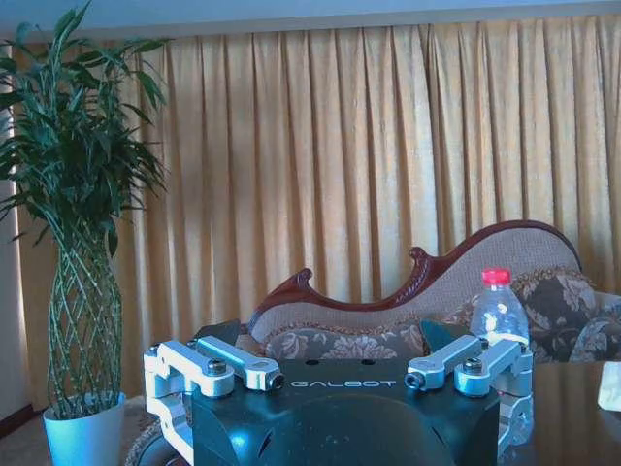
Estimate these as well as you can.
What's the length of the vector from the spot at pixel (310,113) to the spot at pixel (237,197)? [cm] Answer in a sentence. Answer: The distance separating the spot at pixel (310,113) and the spot at pixel (237,197) is roughly 70.4 centimeters.
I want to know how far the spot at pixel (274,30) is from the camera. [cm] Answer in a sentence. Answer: Along the camera's viewing axis, the spot at pixel (274,30) is 237.4 centimeters out.
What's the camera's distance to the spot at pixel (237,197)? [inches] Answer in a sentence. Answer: Measured from the camera, the spot at pixel (237,197) is 94.8 inches away.
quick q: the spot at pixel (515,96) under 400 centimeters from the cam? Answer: Yes
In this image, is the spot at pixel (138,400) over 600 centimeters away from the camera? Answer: No
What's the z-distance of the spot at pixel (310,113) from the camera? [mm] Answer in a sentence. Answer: The depth of the spot at pixel (310,113) is 2395 millimeters.
